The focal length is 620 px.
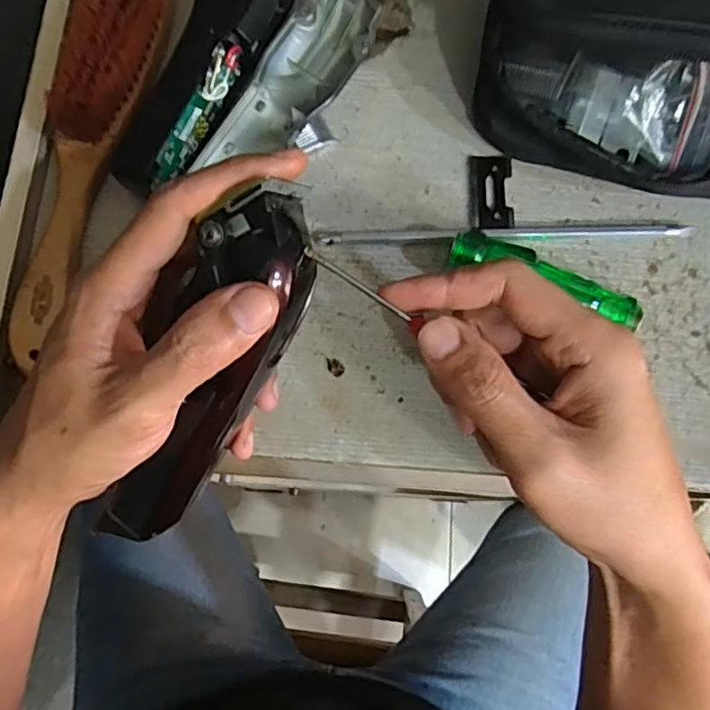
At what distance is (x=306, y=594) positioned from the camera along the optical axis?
1.02 m

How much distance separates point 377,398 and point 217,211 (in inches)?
4.77

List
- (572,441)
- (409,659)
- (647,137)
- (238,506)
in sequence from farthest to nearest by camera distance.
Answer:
(238,506) → (409,659) → (647,137) → (572,441)

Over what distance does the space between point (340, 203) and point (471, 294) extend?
0.378 ft

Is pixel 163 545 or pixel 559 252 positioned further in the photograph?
pixel 163 545

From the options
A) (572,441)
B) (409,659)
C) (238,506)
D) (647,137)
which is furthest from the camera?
(238,506)

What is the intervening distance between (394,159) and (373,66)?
0.06m

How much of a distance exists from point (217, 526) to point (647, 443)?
54.9cm

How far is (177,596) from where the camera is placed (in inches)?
22.14

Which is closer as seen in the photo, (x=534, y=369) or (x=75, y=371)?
(x=75, y=371)

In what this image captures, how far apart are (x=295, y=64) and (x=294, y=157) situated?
0.13 metres

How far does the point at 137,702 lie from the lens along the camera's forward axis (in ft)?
1.74

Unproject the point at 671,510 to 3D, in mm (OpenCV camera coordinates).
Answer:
(119, 58, 231)

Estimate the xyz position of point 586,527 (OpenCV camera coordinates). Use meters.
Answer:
(0.085, 0.063, 0.227)

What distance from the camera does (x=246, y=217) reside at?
0.23m

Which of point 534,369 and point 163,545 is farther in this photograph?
point 163,545

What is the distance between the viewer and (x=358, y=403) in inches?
11.84

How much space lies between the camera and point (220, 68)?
311 mm

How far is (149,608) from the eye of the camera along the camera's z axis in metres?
0.56

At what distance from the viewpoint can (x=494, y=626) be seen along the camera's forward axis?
0.59m

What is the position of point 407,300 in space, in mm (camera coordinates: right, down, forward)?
(21, -22, 244)

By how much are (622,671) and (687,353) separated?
0.502 feet

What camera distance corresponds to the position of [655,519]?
8.99 inches
